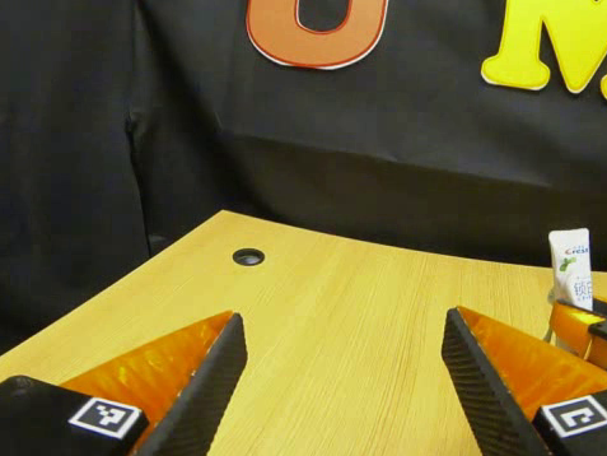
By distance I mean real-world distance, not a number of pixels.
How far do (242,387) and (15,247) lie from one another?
0.47m

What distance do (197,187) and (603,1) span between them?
786 millimetres

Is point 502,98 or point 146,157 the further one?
point 146,157

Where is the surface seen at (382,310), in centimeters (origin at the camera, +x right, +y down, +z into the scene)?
(9.6, 12.1, 49.9)

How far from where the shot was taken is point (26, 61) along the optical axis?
0.47 metres

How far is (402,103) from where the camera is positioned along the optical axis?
0.57 meters

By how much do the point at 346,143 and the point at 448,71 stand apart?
0.671ft

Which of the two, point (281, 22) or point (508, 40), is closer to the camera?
point (508, 40)

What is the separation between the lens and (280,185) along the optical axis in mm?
695

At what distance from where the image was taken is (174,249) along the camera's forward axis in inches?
23.27

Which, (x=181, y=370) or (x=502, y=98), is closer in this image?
(x=181, y=370)

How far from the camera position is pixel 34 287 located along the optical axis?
0.60 meters

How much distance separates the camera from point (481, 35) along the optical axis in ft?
1.59

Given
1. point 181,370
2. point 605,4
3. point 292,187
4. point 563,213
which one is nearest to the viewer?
point 181,370

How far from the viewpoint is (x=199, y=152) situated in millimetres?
715

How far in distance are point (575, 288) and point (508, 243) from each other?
1.426 ft

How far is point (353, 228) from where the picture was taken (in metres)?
0.69

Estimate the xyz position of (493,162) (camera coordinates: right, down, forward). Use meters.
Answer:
(0.284, -0.103, 0.549)

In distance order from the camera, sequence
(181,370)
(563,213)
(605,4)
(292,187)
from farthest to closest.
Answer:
(292,187), (563,213), (605,4), (181,370)

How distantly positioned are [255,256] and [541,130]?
47.5 cm

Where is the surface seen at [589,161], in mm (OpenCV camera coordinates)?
(428, -94, 488)

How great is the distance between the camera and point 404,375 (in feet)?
1.30

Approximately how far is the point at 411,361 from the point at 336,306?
127mm
